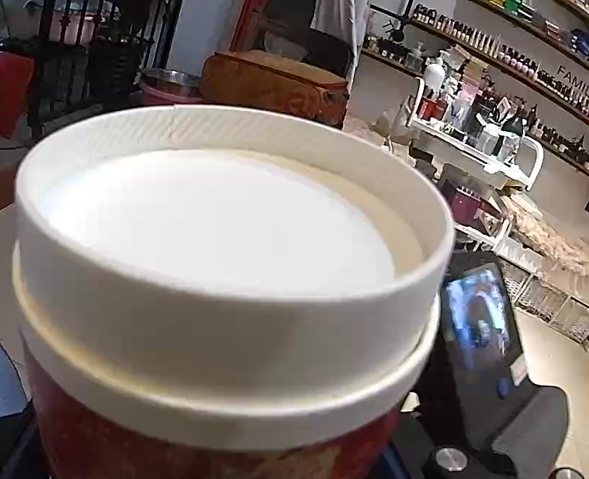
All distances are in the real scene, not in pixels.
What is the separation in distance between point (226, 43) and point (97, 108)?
75.3 cm

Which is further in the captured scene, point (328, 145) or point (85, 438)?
point (328, 145)

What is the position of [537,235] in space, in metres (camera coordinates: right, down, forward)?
(1.167, -0.029, 1.885)

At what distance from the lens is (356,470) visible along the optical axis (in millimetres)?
71

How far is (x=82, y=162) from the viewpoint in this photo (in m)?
0.073

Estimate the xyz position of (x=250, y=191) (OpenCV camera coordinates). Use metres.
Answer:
(-0.008, -0.009, 0.081)

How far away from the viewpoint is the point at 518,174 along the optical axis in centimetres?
143.3

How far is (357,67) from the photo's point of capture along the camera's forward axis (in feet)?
6.123

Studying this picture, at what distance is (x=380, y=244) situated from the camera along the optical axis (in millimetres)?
74

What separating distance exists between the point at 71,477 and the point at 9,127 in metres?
1.782

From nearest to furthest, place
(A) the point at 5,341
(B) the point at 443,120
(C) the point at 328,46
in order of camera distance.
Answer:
(A) the point at 5,341 → (B) the point at 443,120 → (C) the point at 328,46

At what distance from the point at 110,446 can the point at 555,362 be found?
224.2cm

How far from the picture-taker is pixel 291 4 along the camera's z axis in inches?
73.24

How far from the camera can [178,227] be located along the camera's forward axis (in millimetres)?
68

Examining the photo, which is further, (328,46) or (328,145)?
(328,46)

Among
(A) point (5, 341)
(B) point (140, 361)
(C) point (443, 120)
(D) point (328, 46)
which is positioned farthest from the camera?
(D) point (328, 46)

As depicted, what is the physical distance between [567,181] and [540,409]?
2.312m

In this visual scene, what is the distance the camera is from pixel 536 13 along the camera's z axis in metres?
1.699

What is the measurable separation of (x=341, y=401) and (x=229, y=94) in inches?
66.23

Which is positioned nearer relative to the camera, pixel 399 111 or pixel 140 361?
pixel 140 361

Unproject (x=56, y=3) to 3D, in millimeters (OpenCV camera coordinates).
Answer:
(-757, -818, 1187)

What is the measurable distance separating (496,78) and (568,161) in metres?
0.565

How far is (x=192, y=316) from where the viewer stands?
0.045 metres
